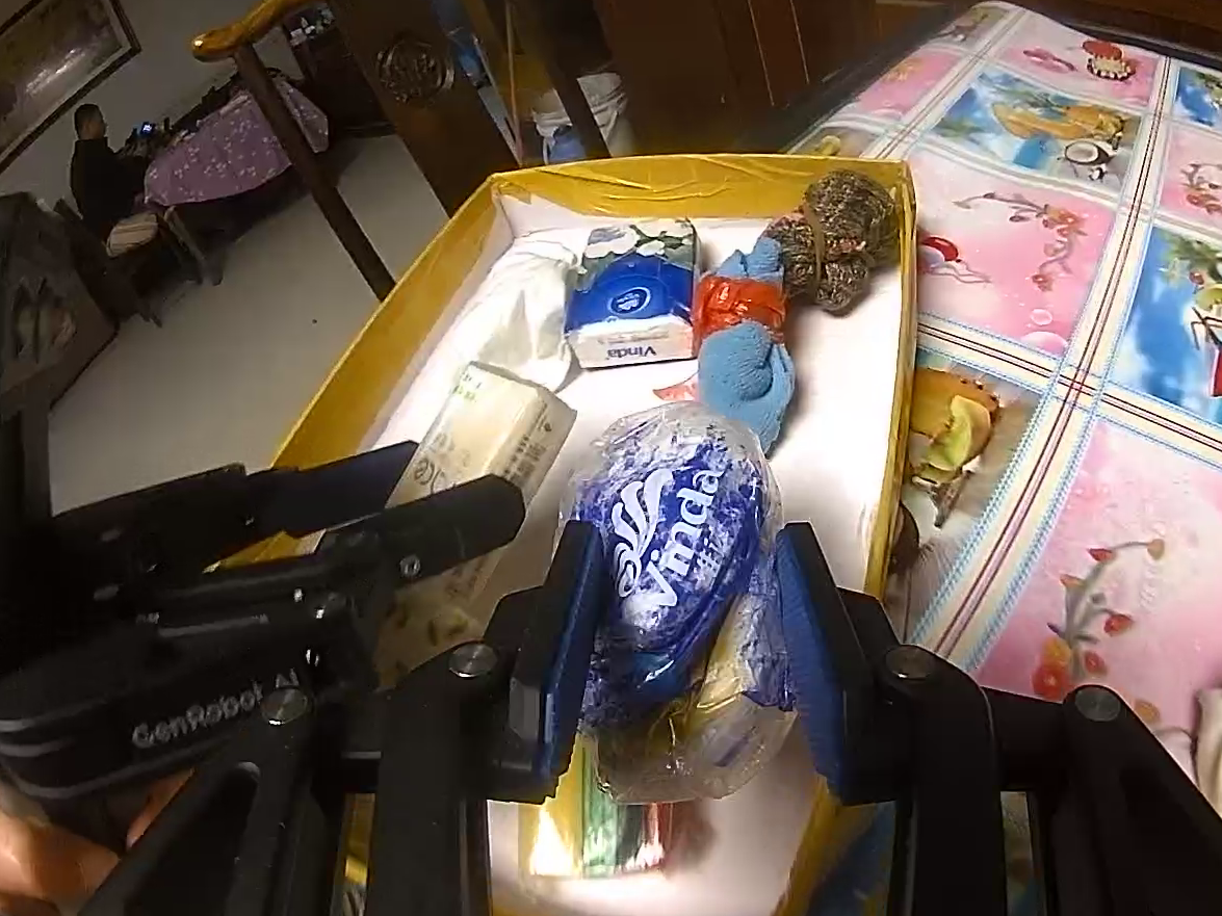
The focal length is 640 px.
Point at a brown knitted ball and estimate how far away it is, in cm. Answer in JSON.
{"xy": [839, 233], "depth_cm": 24.9}
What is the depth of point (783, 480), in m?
0.222
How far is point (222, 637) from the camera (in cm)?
7.9
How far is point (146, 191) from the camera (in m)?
2.270
